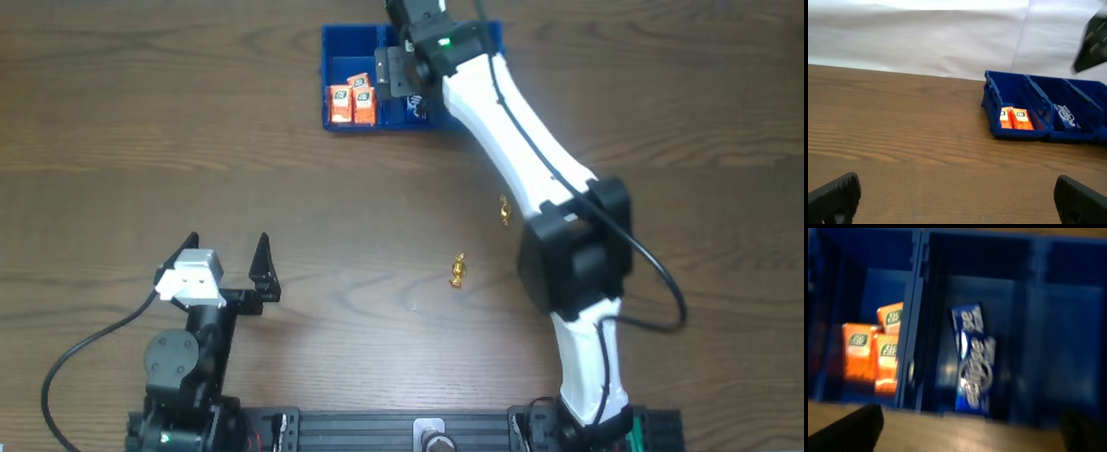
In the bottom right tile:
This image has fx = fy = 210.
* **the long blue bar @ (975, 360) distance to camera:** 19.2 centimetres
